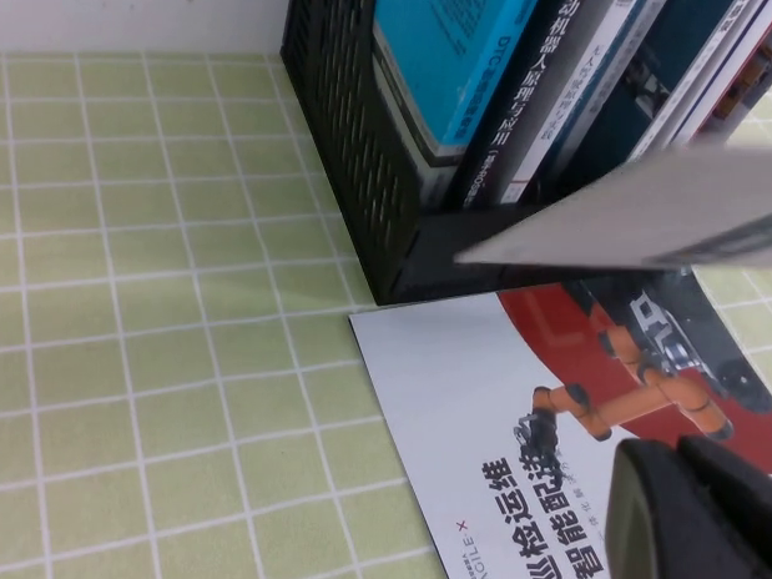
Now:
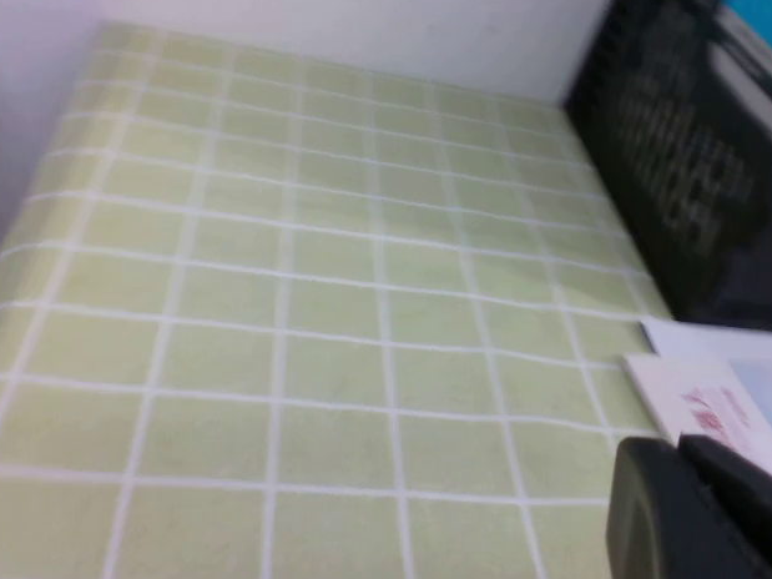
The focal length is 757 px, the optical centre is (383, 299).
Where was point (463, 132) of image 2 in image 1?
[185, 120]
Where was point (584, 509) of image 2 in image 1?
[296, 509]
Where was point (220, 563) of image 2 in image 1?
out of view
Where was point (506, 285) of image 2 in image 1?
[233, 302]
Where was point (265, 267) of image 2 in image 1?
[5, 346]
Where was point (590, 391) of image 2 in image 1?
[304, 396]
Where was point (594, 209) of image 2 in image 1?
[311, 190]
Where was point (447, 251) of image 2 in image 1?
[177, 278]
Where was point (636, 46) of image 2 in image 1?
[329, 26]
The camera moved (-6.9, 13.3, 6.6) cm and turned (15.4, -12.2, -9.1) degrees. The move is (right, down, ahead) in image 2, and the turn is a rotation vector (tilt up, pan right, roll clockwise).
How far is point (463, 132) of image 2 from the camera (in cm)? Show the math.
Same point in image 1: (185, 120)
Lens distortion: small
With the camera's turn undone = (185, 120) rotated by (-15.4, 12.2, 9.1) degrees = (367, 314)
Disparity in y = 314 - 132 = 182 px
Pixels from centre = 314 - 299 = 15 px
Depth = (focal length · move down - pixels from centre · move ahead) / disparity = (757 · 13.3 - 15 · 6.6) / 182 = (10068.1 - 99) / 182 = 9969.1 / 182 = 54.8 cm
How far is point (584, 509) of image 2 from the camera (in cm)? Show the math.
Same point in image 1: (296, 509)
Lens distortion: small
With the camera's turn undone = (296, 509) rotated by (-15.4, 12.2, 9.1) degrees = (404, 744)
Disparity in y = 744 - 509 = 235 px
Pixels from centre = 744 - 299 = 445 px
Depth = (focal length · move down - pixels from centre · move ahead) / disparity = (757 · 13.3 - 445 · 6.6) / 235 = (10068.1 - 2937) / 235 = 7131.1 / 235 = 30.3 cm
